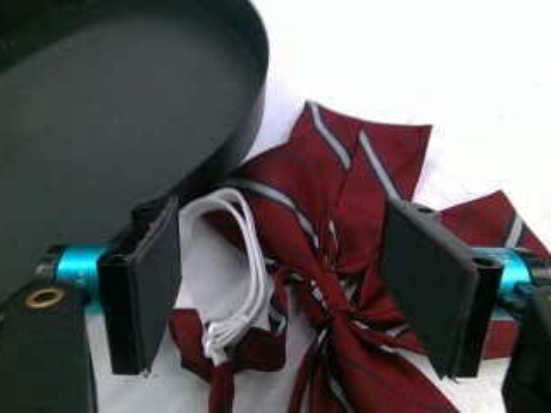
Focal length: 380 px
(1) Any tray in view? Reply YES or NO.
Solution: YES
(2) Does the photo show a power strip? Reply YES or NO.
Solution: NO
